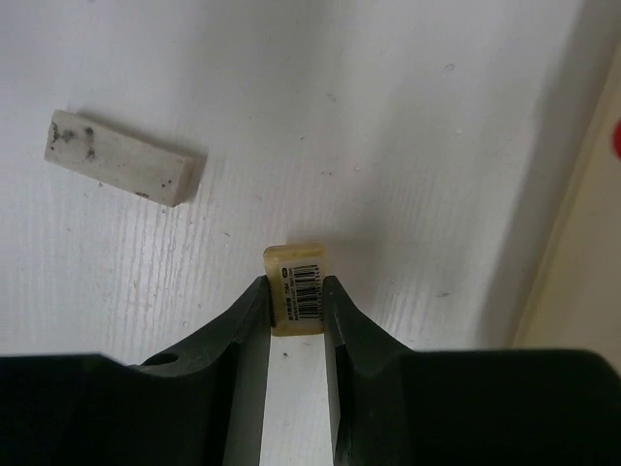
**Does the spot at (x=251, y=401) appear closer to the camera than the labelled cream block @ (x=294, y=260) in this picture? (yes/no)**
Yes

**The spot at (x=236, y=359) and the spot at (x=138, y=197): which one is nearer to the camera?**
The spot at (x=236, y=359)

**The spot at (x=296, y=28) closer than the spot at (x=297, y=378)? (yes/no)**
Yes

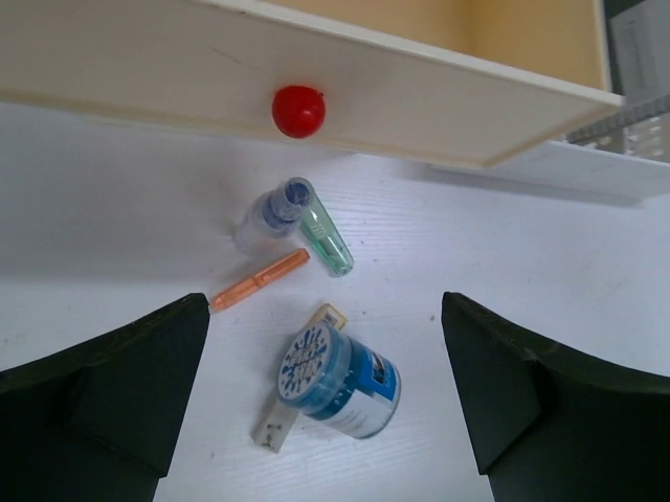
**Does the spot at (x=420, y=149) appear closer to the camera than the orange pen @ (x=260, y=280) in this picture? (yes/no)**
Yes

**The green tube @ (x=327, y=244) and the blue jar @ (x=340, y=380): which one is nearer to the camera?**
The blue jar

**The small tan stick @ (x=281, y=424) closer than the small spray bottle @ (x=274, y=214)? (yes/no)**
No

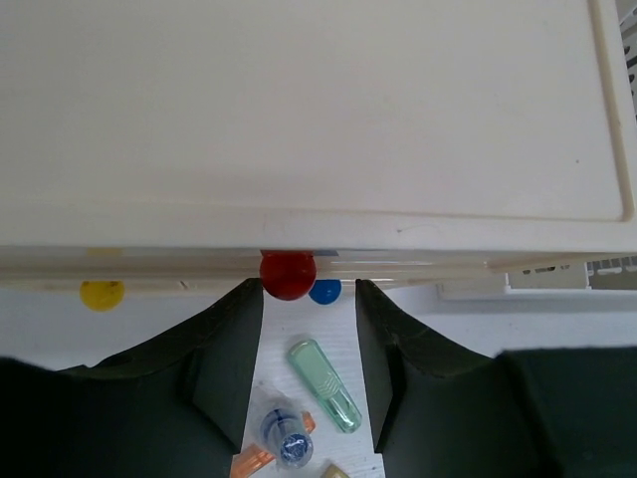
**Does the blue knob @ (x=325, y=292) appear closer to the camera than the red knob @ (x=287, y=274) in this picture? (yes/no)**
No

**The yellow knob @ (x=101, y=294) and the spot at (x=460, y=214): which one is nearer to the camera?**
The spot at (x=460, y=214)

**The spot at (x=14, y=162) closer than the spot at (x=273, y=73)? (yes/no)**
Yes

